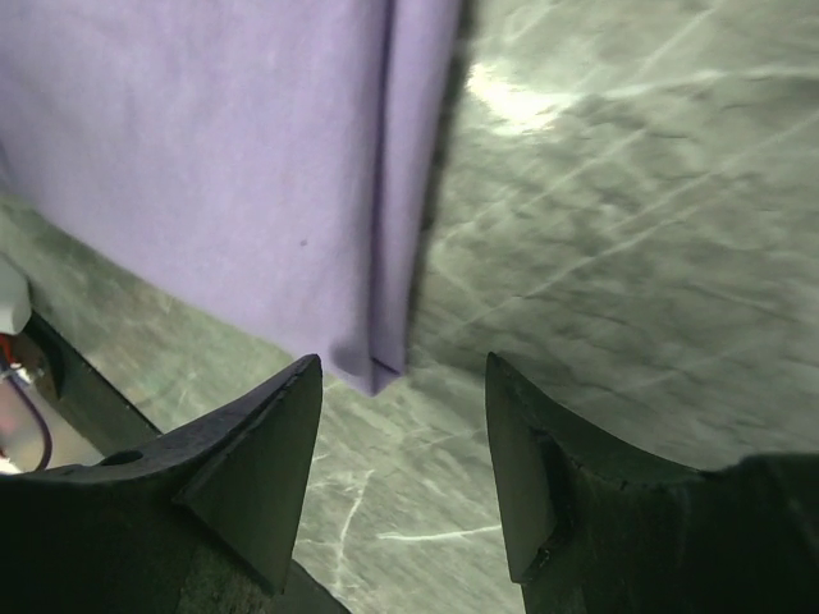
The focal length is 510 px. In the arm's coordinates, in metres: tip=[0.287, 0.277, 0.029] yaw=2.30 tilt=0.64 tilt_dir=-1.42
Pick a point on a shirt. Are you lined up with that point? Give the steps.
Shirt: at (371, 365)
Where the gripper would land if it went straight down: (429, 341)
Error right in the image ~ -0.014 m
Error up in the image ~ -0.009 m
Image right, in the arm's axes = (cos(yaw), sin(yaw)) = (cos(2.30), sin(2.30)) = (-0.666, 0.746)
Image up, in the arm's axes = (-sin(yaw), cos(yaw)) = (-0.746, -0.666)
Move = error right * image right + error up * image up = -0.014 * (-0.666, 0.746) + (-0.009) * (-0.746, -0.666) = (0.016, -0.004) m
New position = tip + move = (0.287, 0.277) + (0.016, -0.004) = (0.303, 0.273) m
Distance to move = sqrt(0.016**2 + (-0.004)**2) = 0.016 m
Lined up (within 0.02 m)? 0.016 < 0.02, so yes
